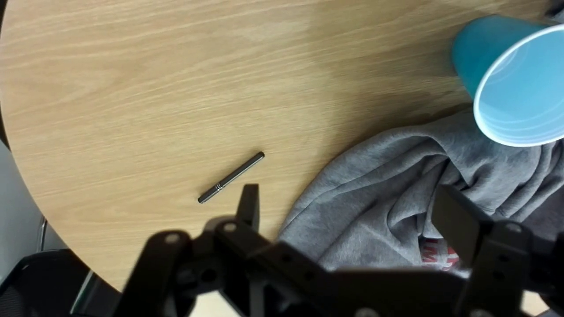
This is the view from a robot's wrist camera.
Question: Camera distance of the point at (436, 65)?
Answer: approx. 34.9 cm

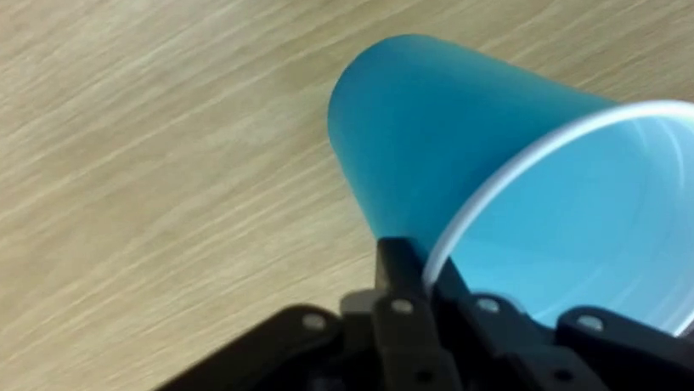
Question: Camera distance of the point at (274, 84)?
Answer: approx. 29.7 cm

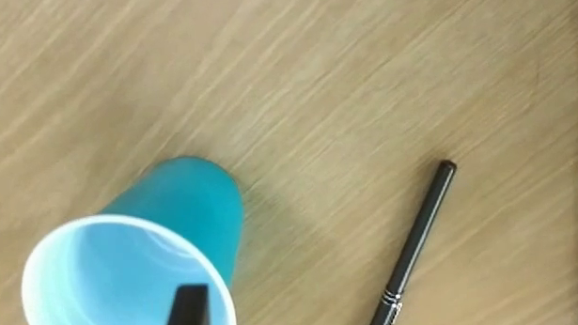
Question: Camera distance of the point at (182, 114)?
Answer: approx. 38.3 cm

